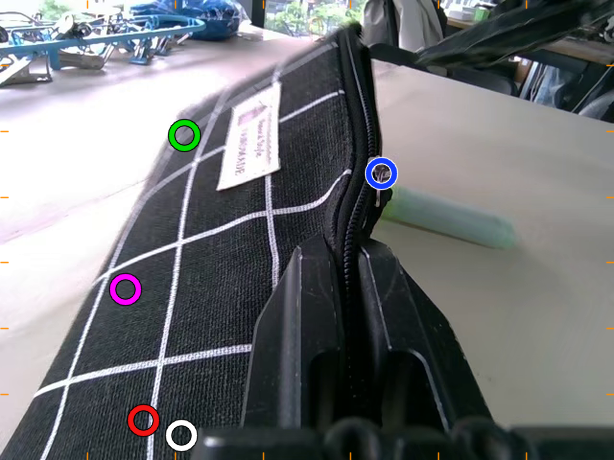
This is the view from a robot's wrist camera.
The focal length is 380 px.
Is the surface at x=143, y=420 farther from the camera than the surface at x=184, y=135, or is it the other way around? the surface at x=184, y=135
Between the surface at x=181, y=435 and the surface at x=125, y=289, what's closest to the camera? the surface at x=181, y=435
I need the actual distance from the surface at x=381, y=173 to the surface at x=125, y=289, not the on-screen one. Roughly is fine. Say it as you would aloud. ten centimetres
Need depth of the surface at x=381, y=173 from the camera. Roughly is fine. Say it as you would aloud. ten centimetres
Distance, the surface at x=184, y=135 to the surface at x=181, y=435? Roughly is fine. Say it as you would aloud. sixteen centimetres
